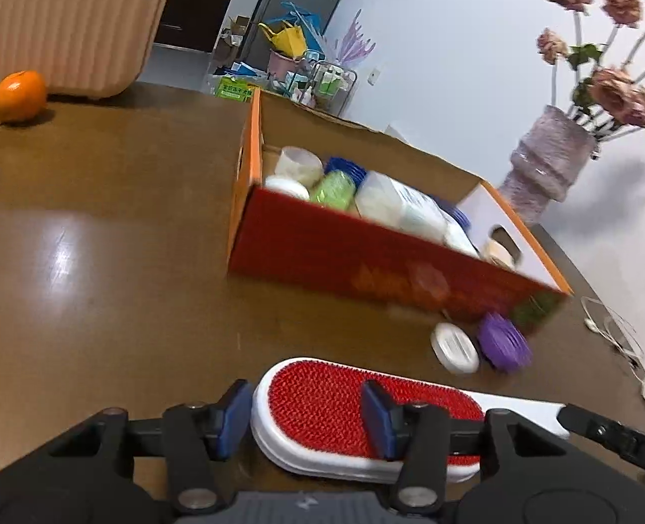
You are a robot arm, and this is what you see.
estimated depth of the red-orange cardboard box at (361, 252): 0.25 m
measured depth of the purple ribbed cup at (504, 340): 0.30 m
the beige suitcase at (54, 21) depth estimate: 0.27 m
extra camera distance the point at (385, 296) compared to the point at (436, 475): 0.22 m
the red-orange cardboard box at (361, 252) → the point at (385, 296) length: 0.05 m
nearest to cam (the point at (270, 89)|the point at (190, 433)): The point at (190, 433)
